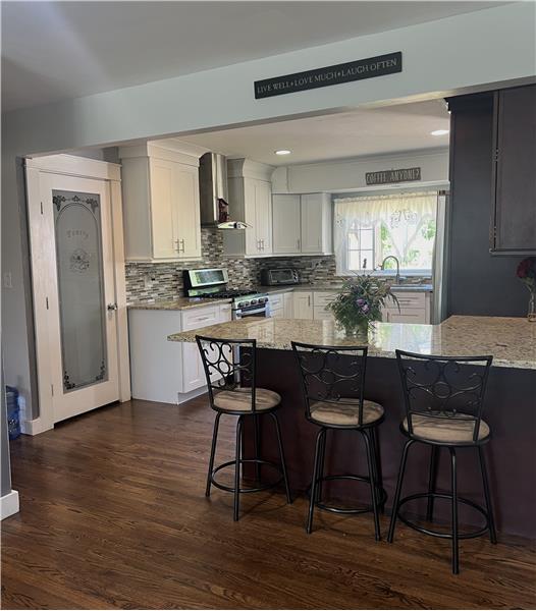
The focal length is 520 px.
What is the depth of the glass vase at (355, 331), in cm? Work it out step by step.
Endpoints: (344, 332), (368, 332)
Real size ≈ 13.0 cm
Size in the image = 368 − 344 = 24 px
Depth = focal length × real size / size in the image = 520 × 13.0 / 24 = 281.7 cm
